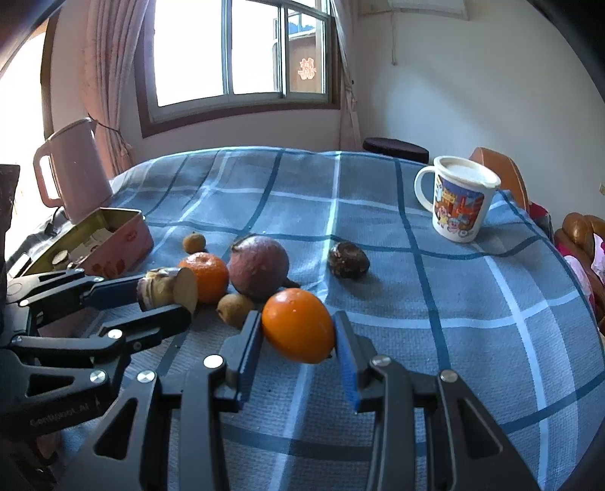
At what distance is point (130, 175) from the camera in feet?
1.434

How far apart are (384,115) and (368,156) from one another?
227.2 cm

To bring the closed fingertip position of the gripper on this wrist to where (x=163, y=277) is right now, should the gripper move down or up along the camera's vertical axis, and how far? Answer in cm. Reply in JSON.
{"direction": "up", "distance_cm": 2.5}

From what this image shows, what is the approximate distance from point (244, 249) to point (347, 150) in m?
2.419

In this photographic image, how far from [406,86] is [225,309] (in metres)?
2.572

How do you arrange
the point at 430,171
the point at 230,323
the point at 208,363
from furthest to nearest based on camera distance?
the point at 430,171
the point at 230,323
the point at 208,363

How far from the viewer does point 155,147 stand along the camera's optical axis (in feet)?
3.242

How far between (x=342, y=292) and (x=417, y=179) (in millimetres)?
223

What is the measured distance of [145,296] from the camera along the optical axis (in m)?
0.117

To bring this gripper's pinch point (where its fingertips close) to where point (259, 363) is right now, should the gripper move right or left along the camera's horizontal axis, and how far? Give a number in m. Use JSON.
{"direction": "left", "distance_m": 0.026}

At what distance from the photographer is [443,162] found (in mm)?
248

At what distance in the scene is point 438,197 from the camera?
254 millimetres

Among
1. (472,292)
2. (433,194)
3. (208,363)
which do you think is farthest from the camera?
(433,194)

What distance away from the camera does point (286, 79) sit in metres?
1.449

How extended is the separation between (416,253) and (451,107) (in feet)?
7.524

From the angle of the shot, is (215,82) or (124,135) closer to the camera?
(124,135)

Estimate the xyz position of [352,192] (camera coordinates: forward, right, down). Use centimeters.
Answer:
(33.8, 8.8, -10.1)

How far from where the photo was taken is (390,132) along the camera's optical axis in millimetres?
2052

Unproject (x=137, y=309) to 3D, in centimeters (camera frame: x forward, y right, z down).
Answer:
(17.1, -14.4, 4.6)

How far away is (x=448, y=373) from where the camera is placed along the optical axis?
0.063 m

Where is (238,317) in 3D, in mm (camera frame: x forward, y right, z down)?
(158, -41, 42)

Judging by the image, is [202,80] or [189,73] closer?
[189,73]

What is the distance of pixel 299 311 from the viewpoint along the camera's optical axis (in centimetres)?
10.6

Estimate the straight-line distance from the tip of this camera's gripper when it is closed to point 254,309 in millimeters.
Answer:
51

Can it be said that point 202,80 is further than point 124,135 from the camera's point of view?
Yes

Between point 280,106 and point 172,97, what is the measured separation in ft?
2.712

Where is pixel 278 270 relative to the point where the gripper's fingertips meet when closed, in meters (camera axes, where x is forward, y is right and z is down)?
(0.044, -0.014, -0.027)
